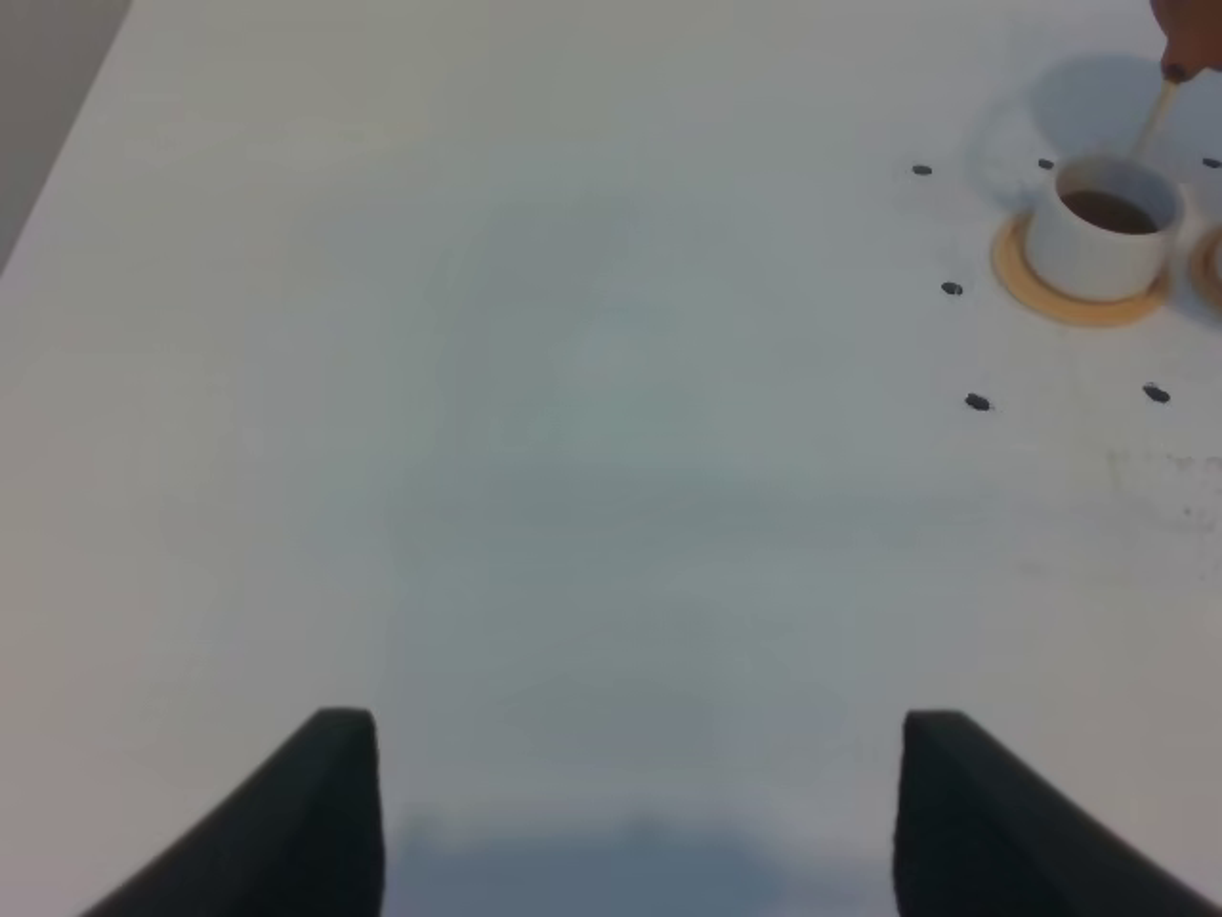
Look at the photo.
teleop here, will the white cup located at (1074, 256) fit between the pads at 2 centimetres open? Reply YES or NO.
NO
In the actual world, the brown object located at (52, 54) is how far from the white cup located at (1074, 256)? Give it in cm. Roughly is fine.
46 centimetres
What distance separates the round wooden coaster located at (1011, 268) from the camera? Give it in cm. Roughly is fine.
45 centimetres
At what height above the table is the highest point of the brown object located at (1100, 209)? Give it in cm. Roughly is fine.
3 centimetres
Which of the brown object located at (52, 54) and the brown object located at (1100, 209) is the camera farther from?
the brown object located at (52, 54)
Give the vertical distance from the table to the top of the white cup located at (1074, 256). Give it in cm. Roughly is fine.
3 centimetres
